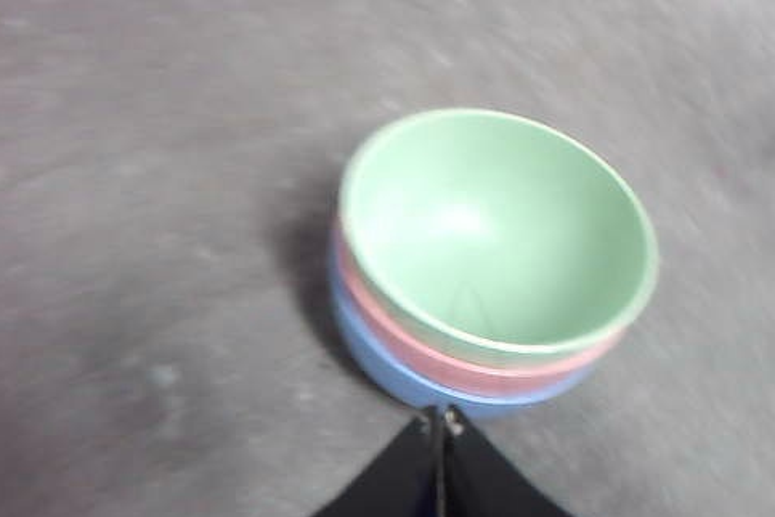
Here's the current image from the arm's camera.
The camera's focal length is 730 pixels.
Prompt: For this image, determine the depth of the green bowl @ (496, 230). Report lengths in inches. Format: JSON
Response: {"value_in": 17}

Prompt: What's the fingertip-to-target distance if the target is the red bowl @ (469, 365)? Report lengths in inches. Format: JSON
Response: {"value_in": 7}

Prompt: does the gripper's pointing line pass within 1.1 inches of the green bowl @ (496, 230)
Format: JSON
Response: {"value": false}

